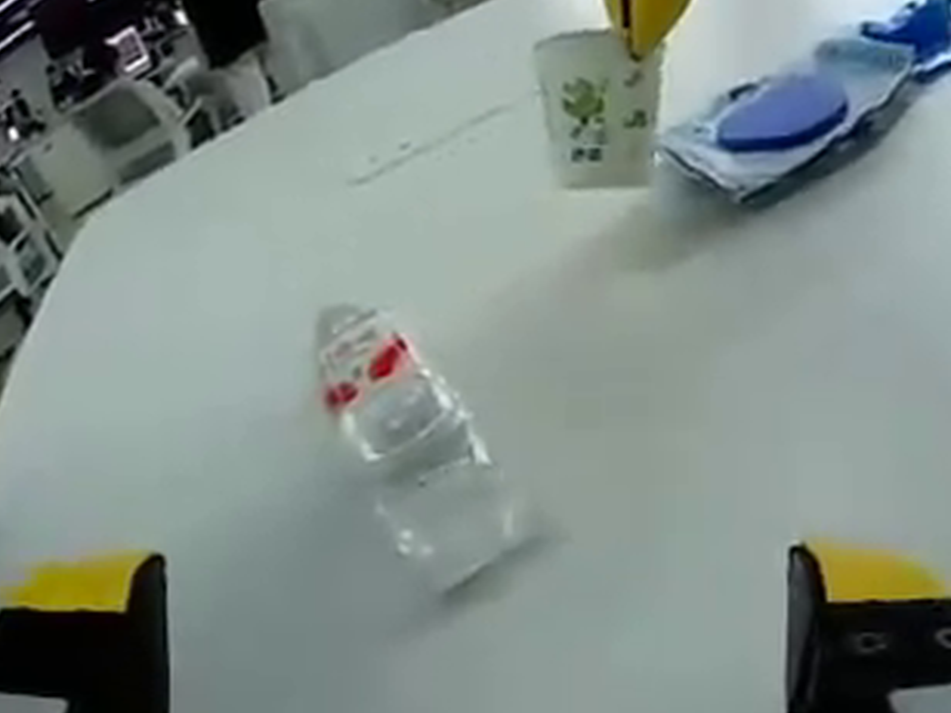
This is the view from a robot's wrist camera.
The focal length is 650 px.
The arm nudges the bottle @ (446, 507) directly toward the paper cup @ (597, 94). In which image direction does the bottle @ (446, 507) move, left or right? Right.
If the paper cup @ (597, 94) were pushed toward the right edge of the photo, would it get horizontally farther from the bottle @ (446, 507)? Yes.
